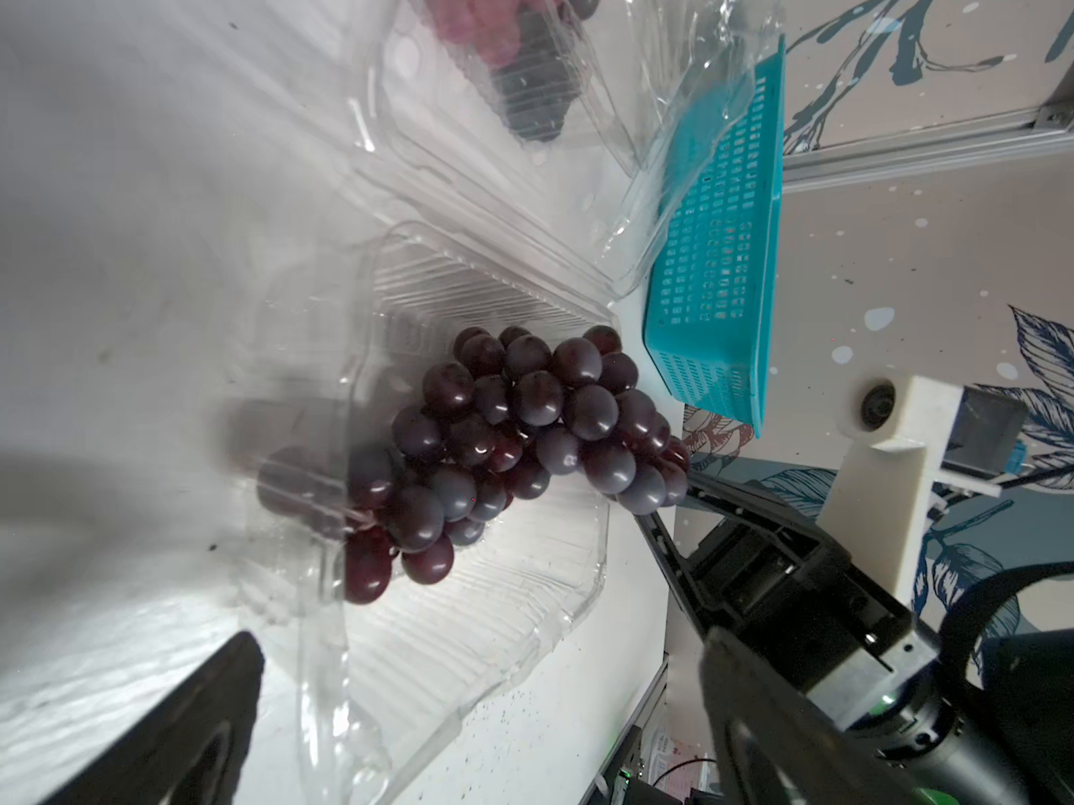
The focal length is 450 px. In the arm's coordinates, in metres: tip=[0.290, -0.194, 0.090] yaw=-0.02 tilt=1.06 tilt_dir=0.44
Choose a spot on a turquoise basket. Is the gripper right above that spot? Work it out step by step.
Turquoise basket: at (706, 331)
Where the gripper would land: (267, 566)
Offset right in the picture ≈ 0.395 m
Offset up in the picture ≈ 0.081 m
Picture right, in the arm's axes = (cos(yaw), sin(yaw)) = (cos(-0.02), sin(-0.02)) = (1.000, -0.020)
Picture up, in the arm's axes = (-sin(yaw), cos(yaw)) = (0.020, 1.000)
Move = offset right × picture right + offset up × picture up = 0.395 × (1.000, -0.020) + 0.081 × (0.020, 1.000) = (0.397, 0.073) m
New position = tip + move = (0.290, -0.194) + (0.397, 0.073) = (0.687, -0.121) m
Distance to move = √(0.397² + 0.073²) = 0.404 m
Lined up (within 0.02 m)? 0.404 ≥ 0.02, so no
